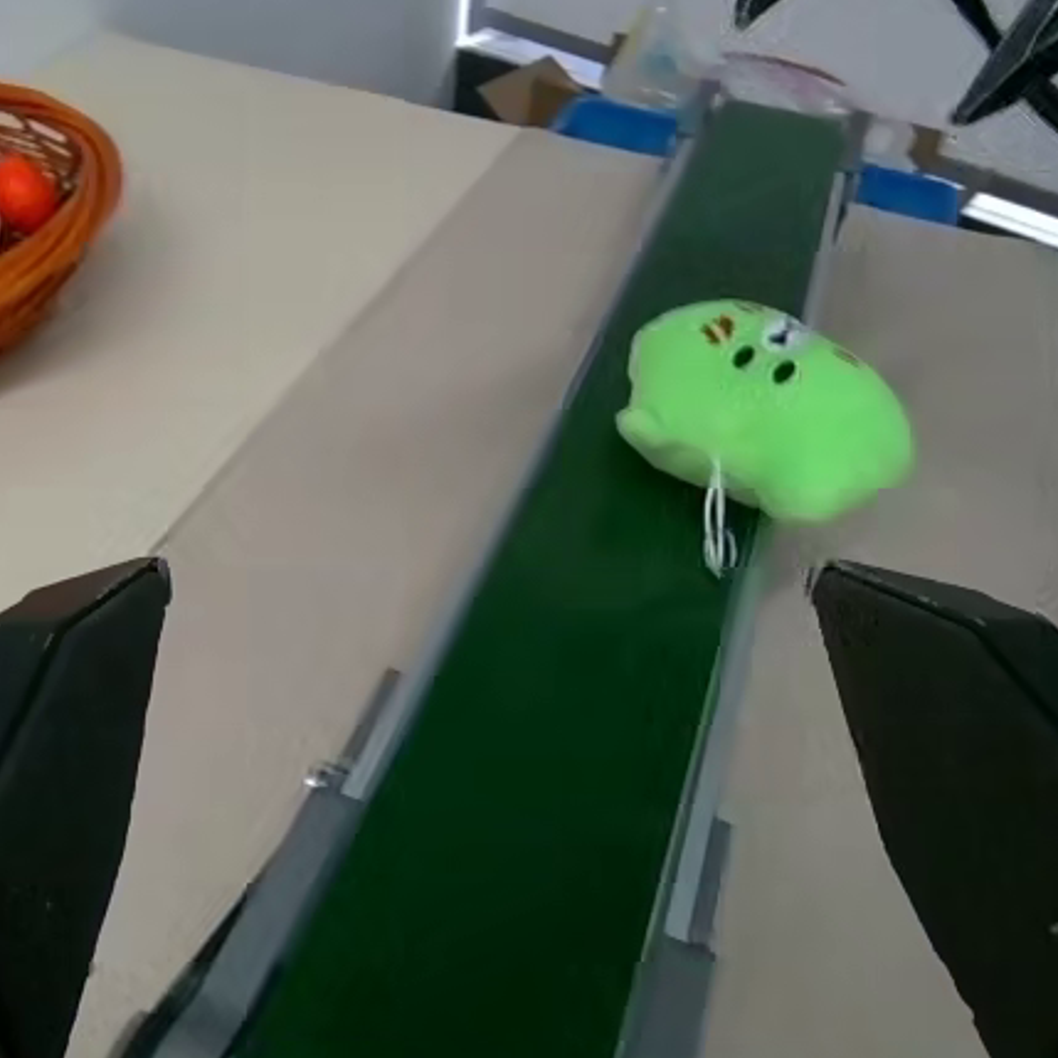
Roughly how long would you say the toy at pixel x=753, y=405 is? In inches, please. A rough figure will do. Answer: 4in
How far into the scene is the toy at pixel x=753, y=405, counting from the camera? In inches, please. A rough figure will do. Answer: 13in
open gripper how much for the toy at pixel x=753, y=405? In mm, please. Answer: 63mm
